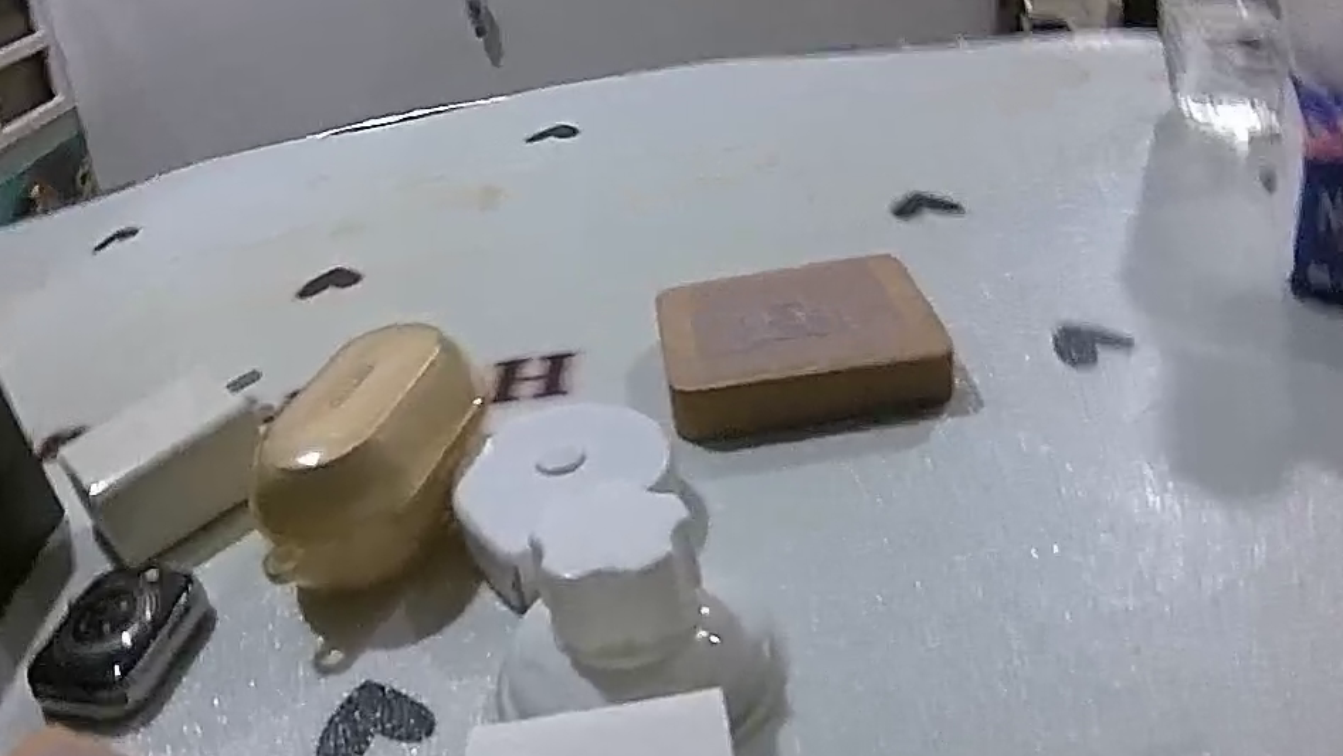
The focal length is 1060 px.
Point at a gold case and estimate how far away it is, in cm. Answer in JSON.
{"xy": [366, 453], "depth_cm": 22.7}
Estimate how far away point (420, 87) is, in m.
1.150
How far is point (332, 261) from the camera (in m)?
0.430
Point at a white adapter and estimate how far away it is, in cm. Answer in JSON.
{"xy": [168, 467], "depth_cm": 26.5}
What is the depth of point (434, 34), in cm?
111.3
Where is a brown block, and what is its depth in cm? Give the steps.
Position in the image: (806, 346)
Endpoints: (664, 373), (944, 326)
Span in pixels = sqrt((944 - 664)^2 + (373 - 326)^2) = 284 px
True span ≈ 7.4 cm
Depth = focal length * true span / span in pixels = 1060 * 7.4 / 284 = 27.6 cm
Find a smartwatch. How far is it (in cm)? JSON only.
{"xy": [121, 644], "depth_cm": 22.6}
